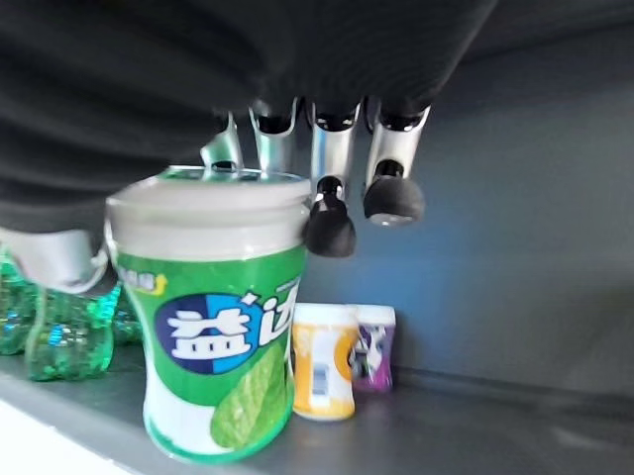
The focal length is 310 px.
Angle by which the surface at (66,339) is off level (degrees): 78
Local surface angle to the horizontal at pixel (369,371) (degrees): 85
